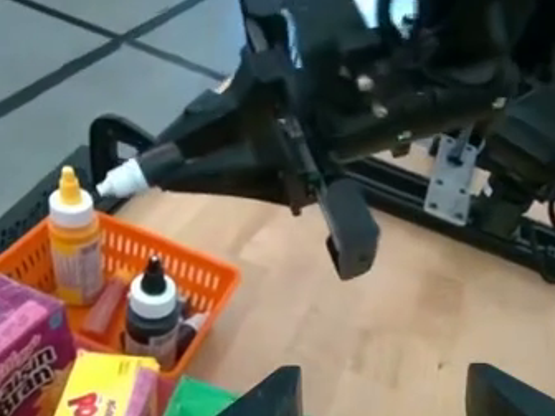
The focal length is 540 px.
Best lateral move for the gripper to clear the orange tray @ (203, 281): right.
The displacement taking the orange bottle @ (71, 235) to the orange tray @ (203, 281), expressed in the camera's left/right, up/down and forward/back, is 7.8 centimeters right, 3.1 centimeters down and 5.4 centimeters forward.
